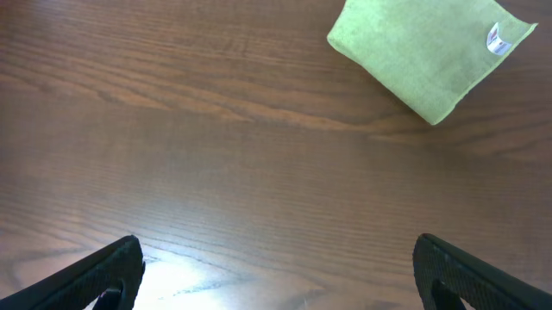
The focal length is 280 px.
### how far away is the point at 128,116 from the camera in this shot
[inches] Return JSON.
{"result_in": 13.9}

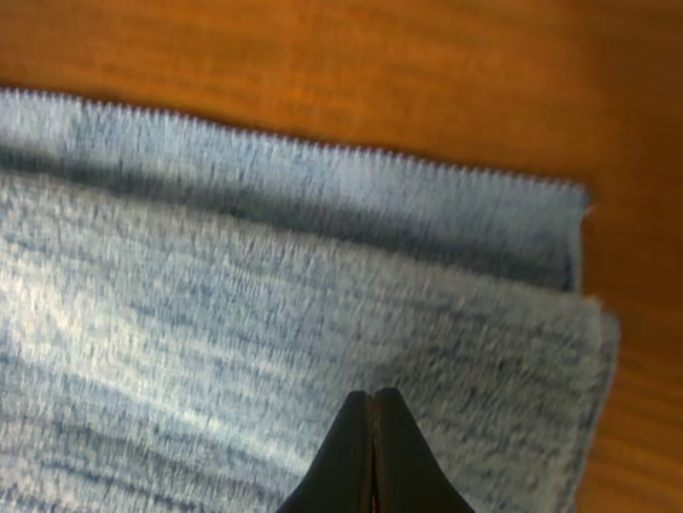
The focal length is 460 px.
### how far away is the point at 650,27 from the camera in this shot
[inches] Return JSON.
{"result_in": 5.1}

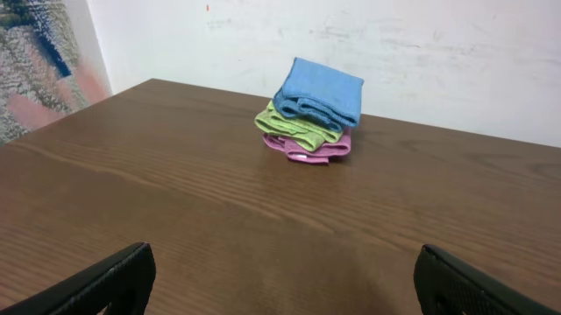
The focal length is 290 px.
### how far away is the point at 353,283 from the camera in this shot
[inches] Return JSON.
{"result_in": 10.8}

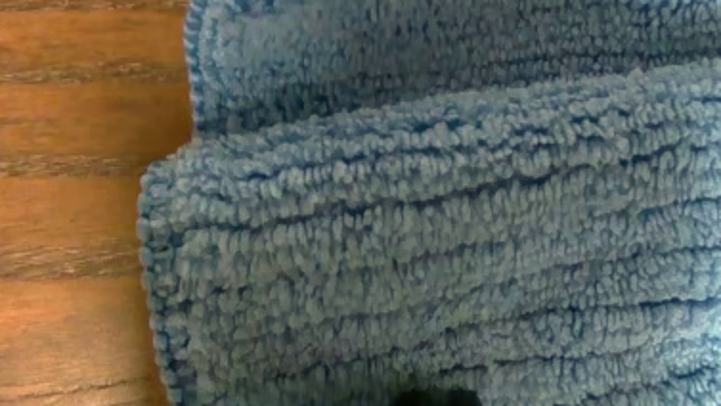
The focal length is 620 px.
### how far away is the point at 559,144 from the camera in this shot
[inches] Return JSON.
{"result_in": 3.1}

